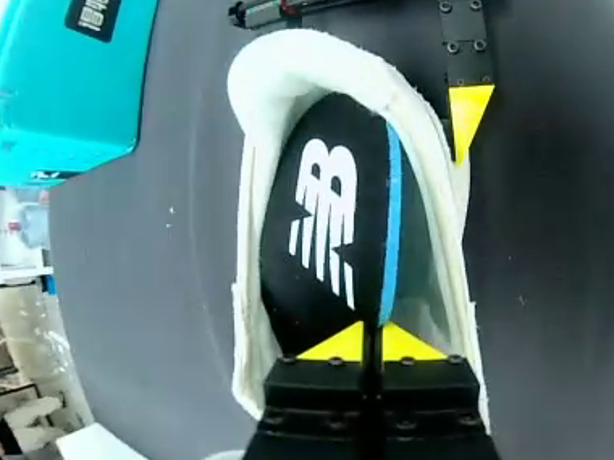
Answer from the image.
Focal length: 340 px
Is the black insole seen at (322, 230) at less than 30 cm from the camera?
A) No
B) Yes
B
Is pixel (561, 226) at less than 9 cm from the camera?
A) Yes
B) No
B
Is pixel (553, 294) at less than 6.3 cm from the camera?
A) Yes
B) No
B
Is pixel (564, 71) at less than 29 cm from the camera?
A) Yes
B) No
A
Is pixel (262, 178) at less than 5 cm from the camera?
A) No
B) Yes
A
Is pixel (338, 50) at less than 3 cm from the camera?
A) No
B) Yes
A
